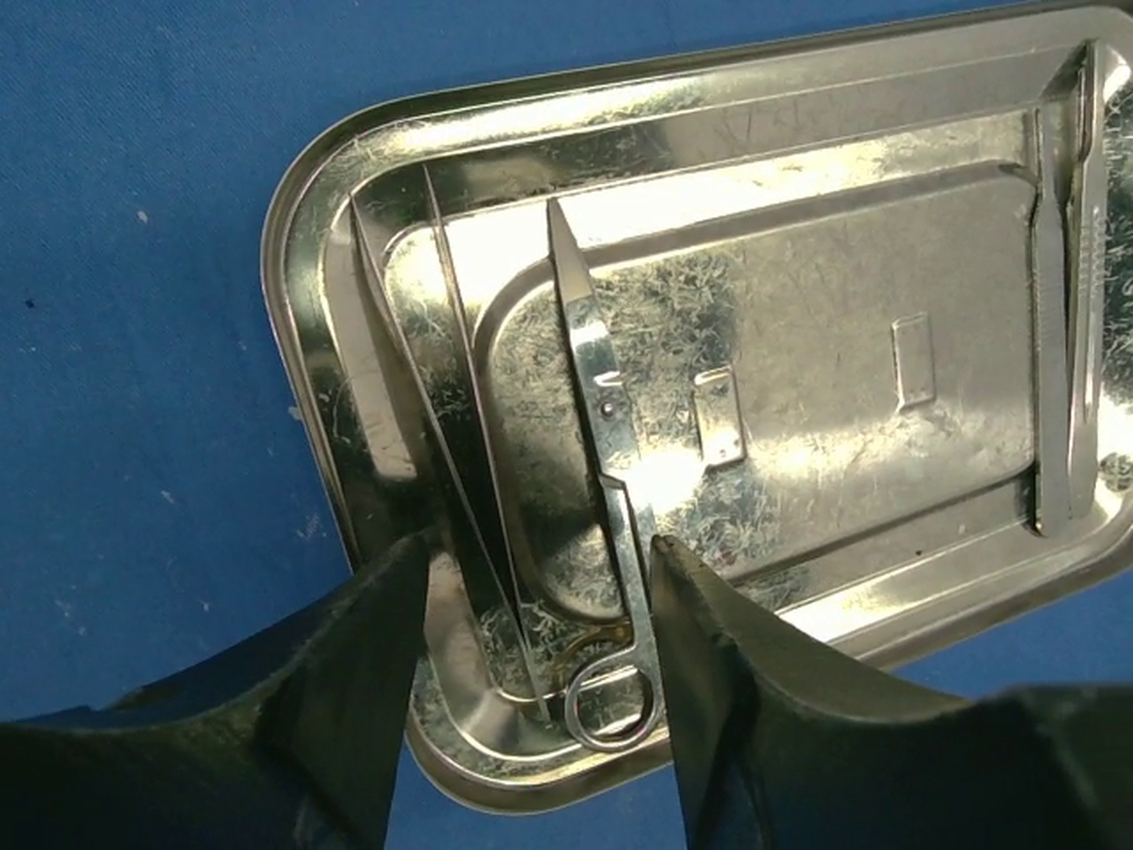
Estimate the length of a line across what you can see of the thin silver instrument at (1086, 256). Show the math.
True span ≈ 13.5 cm
Edges: (1078, 518), (1094, 41)
Span in pixels = √((1094 - 1078)² + (518 - 41)²) = 477 px
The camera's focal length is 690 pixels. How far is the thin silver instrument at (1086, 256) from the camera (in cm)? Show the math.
Distance = focal length × true span / span in pixels = 690 × 13.5 / 477 = 19.5 cm
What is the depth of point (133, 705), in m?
0.067
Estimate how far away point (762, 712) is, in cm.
6.4
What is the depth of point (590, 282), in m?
0.155
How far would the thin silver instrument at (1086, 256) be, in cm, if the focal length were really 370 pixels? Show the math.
Distance = focal length × true span / span in pixels = 370 × 13.5 / 477 = 10.5 cm
